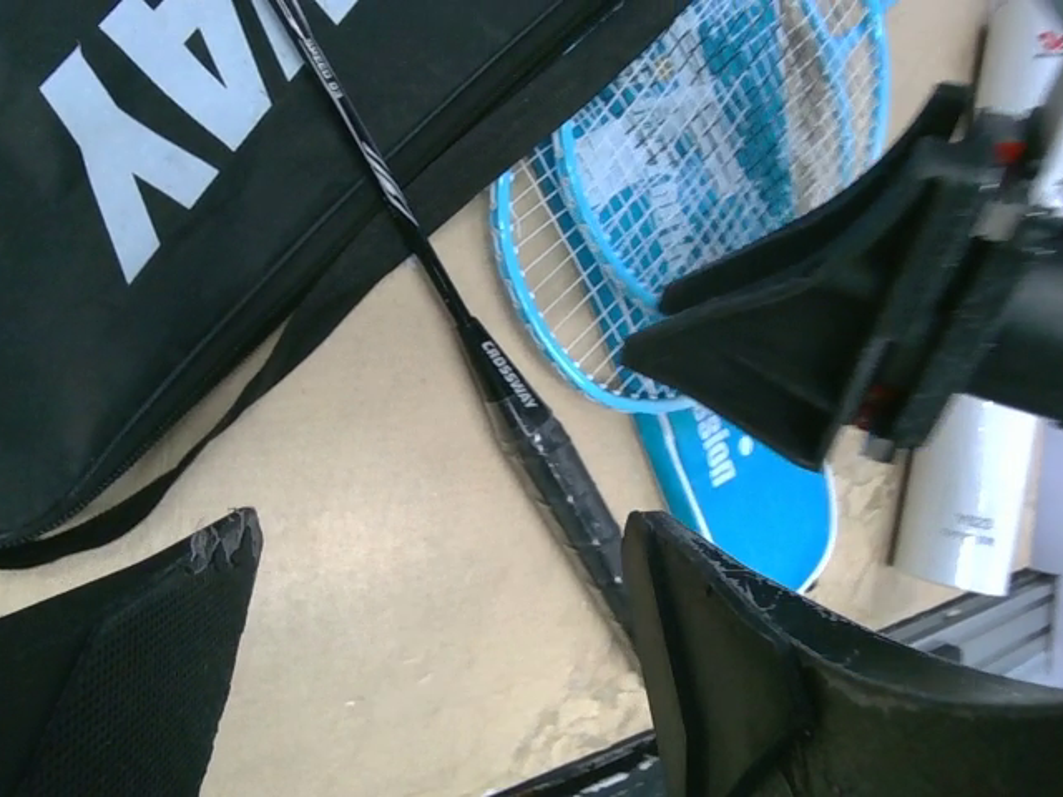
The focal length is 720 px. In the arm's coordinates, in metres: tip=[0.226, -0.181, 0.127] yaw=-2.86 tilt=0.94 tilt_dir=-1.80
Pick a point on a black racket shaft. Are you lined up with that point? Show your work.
Black racket shaft: pixel (533, 440)
Where the gripper would land, going straight down: (278, 463)
Error right in the picture ≈ 0.094 m
Error up in the picture ≈ 0.005 m
Picture right, in the arm's axes = (cos(yaw), sin(yaw)) = (cos(-2.86), sin(-2.86)) = (-0.961, -0.278)
Picture up, in the arm's axes = (-sin(yaw), cos(yaw)) = (0.278, -0.961)
Move = error right × picture right + error up × picture up = 0.094 × (-0.961, -0.278) + 0.005 × (0.278, -0.961) = (-0.089, -0.031) m
Goal = tip + move = (0.226, -0.181) + (-0.089, -0.031) = (0.137, -0.212) m
Distance to move = √((-0.089)² + (-0.031)²) = 0.094 m
Lined up (within 0.02 m)? 0.094 ≥ 0.02, so no
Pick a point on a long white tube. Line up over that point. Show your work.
Long white tube: pixel (969, 472)
Where the gripper would land, going straight down: (278, 463)
Error right in the picture ≈ 0.414 m
Error up in the picture ≈ -0.028 m
Picture right, in the arm's axes = (cos(yaw), sin(yaw)) = (cos(-2.86), sin(-2.86)) = (-0.961, -0.278)
Picture up, in the arm's axes = (-sin(yaw), cos(yaw)) = (0.278, -0.961)
Move = error right × picture right + error up × picture up = 0.414 × (-0.961, -0.278) + (-0.028) × (0.278, -0.961) = (-0.406, -0.088) m
Goal = tip + move = (0.226, -0.181) + (-0.406, -0.088) = (-0.180, -0.269) m
Distance to move = √((-0.406)² + (-0.088)²) = 0.415 m
Lined up to begin with (within 0.02 m)? 0.415 ≥ 0.02, so no
